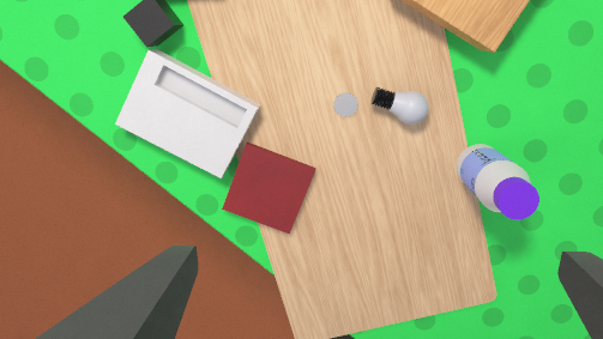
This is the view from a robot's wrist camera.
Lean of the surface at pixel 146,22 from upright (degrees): 90
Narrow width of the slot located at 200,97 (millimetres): 19
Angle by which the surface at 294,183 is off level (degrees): 0
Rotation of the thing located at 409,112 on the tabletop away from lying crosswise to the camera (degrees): 17
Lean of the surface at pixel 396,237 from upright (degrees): 90
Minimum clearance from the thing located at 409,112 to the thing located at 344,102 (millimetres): 14
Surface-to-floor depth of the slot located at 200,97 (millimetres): 10
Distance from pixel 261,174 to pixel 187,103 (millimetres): 93
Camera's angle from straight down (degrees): 16
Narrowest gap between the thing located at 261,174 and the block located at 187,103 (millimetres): 5
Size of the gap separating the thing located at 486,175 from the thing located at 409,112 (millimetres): 53
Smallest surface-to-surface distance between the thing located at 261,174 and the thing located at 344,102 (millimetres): 55
